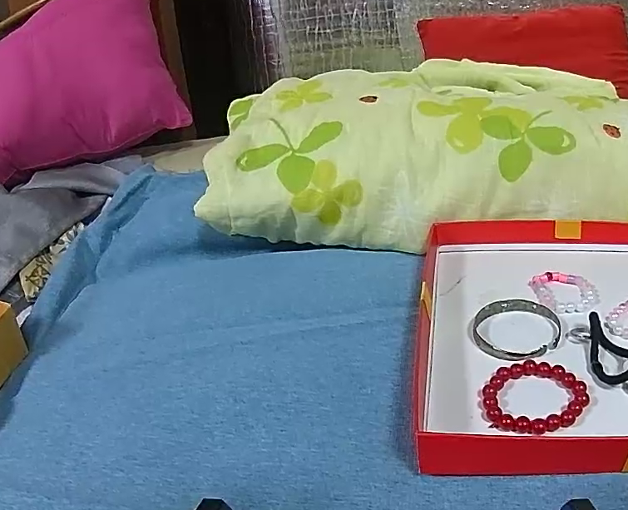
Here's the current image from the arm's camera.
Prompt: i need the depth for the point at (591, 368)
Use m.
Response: 0.28 meters

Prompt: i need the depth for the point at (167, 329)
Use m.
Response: 0.43 meters

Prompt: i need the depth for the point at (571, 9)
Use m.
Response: 0.84 meters

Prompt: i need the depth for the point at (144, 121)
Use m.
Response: 0.76 meters

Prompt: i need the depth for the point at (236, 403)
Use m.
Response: 0.33 meters

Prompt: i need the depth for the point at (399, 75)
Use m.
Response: 0.72 meters

